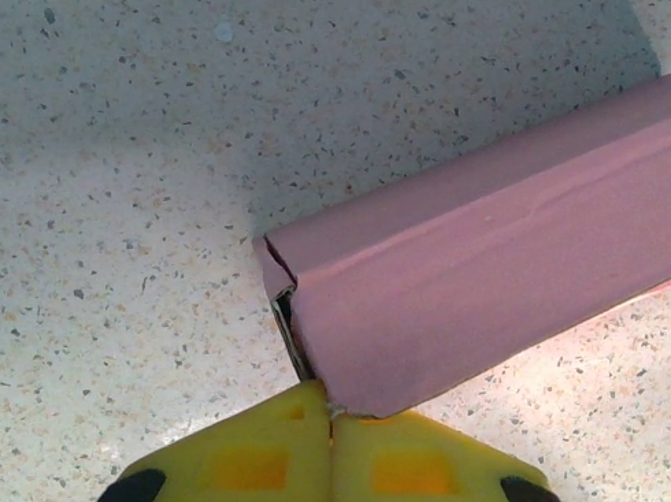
Input: Tell me how far into the scene point (486, 22) sits, measured from the camera. Reply in plain English.
Output: 22.2 centimetres from the camera.
Input: Depth estimate for point (318, 430), please. Reply in plain English.
Output: Looks like 7.5 centimetres.
Input: How far does the camera sit from point (95, 278)? Reply in plain English.
Output: It's roughly 20.7 centimetres from the lens.
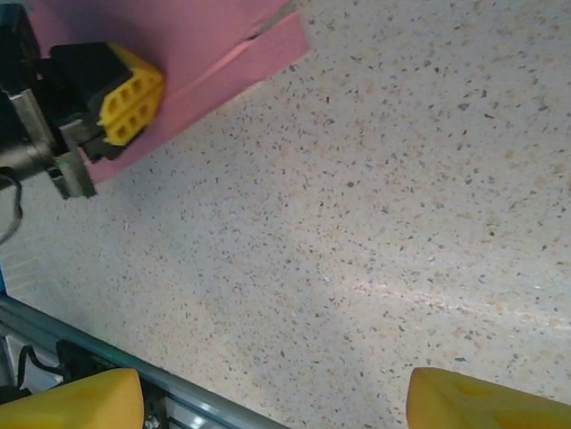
Input: Tell me how far into the scene point (286, 203) sits, measured from the camera. Reply in plain English.
Output: 28.0 centimetres from the camera.
Input: Depth estimate for point (169, 363), please. Reply in plain English.
Output: Looks like 40.3 centimetres.
Input: How far does the camera sit from point (506, 309)? Reply in plain English.
Output: It's roughly 21.5 centimetres from the lens.
